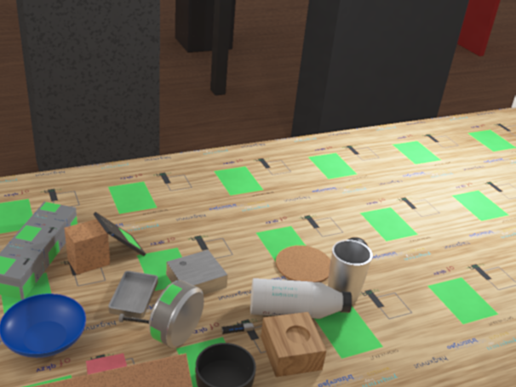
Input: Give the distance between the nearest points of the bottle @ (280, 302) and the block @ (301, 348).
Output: 1.1 centimeters.
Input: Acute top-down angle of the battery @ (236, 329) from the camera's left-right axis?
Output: 15 deg.
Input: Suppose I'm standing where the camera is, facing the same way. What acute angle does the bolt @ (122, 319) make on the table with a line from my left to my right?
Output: 6 deg.
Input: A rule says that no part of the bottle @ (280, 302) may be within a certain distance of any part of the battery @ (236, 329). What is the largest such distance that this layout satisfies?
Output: 1.4 centimeters.
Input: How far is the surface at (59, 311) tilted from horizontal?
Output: 34 deg.
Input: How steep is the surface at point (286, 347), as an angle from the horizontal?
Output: 0 deg.
